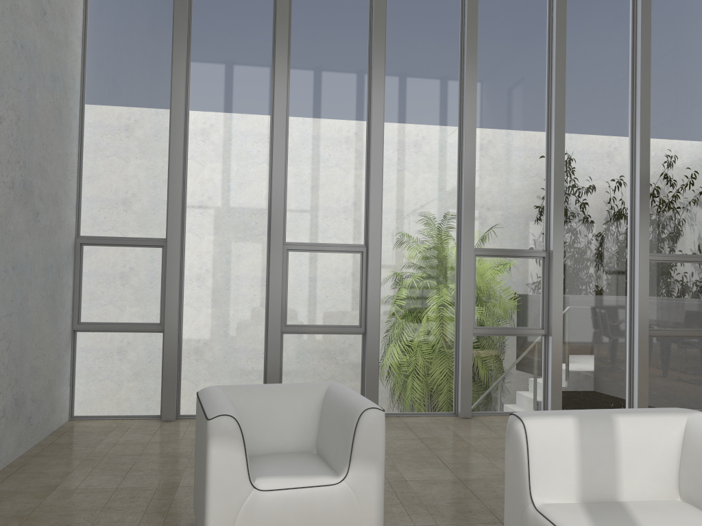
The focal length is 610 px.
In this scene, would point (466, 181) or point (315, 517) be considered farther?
point (466, 181)

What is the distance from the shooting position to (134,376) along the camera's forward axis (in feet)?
17.9

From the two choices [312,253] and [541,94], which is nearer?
[312,253]

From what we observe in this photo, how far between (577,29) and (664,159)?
5.26 ft

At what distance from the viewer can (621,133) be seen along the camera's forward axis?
244 inches

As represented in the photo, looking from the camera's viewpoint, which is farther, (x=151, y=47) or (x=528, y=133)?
(x=528, y=133)

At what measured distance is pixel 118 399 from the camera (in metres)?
5.44

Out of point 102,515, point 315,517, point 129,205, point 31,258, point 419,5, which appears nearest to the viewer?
point 315,517

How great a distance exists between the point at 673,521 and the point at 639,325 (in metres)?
4.09

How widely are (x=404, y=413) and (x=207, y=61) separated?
3784mm

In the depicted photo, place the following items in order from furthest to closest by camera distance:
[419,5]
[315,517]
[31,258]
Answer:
[419,5], [31,258], [315,517]

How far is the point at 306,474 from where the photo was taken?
111 inches

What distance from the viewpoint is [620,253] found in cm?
617

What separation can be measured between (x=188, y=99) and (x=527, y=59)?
11.0 feet

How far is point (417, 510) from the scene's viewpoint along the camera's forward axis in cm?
341

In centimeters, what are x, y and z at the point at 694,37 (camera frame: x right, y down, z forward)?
(359, -236, 635)

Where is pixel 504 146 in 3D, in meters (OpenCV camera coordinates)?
(1.52, -1.16, 6.02)

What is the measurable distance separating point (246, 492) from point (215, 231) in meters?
3.35

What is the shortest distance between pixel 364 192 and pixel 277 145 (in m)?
0.92

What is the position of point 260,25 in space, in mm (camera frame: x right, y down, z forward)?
(-846, -2229, 5706)

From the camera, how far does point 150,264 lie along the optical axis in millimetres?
5509

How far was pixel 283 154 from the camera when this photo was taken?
5593 millimetres

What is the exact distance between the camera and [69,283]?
526 centimetres
